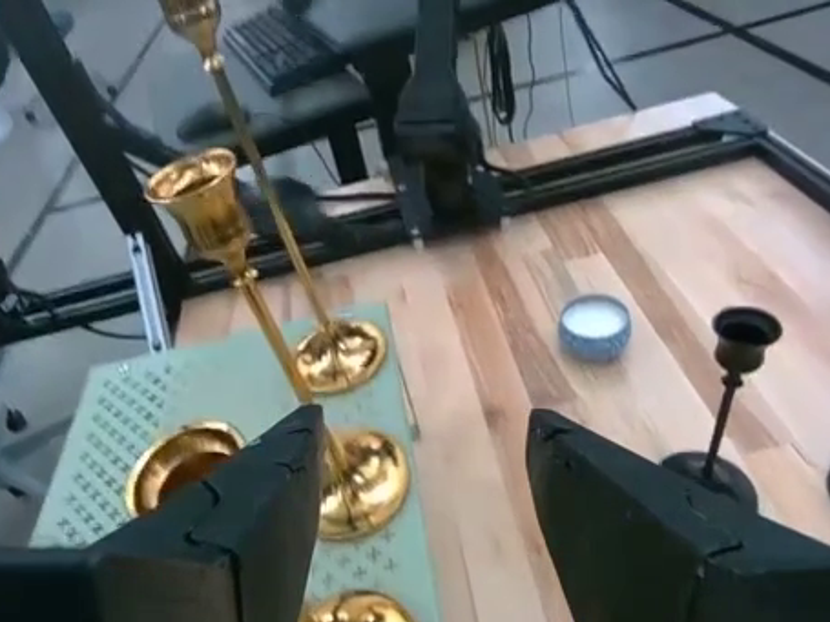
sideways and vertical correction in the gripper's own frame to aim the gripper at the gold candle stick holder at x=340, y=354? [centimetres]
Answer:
Shift 3.2 centimetres left and 9.1 centimetres down.
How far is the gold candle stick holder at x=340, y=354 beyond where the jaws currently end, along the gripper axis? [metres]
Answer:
Roughly 0.253 metres.
